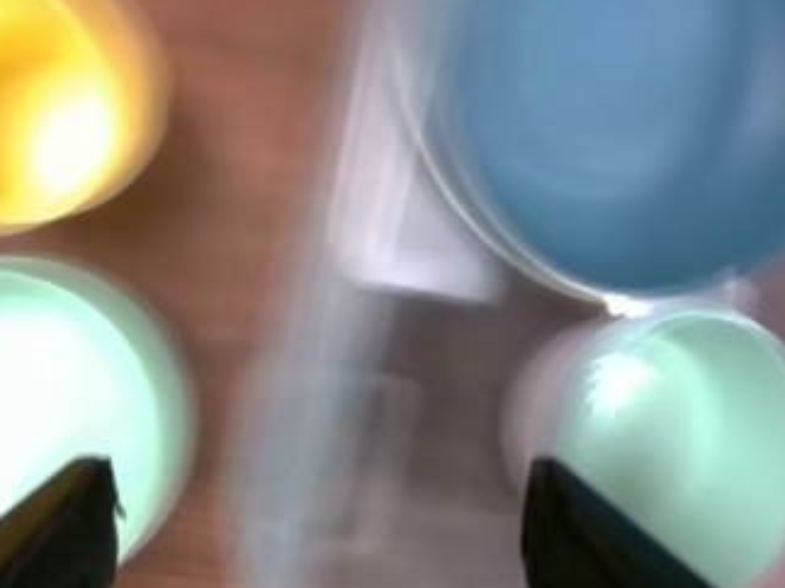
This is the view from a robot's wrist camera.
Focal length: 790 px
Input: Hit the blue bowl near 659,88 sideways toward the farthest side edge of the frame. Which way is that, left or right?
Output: Left
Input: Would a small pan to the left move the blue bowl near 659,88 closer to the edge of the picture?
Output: Yes
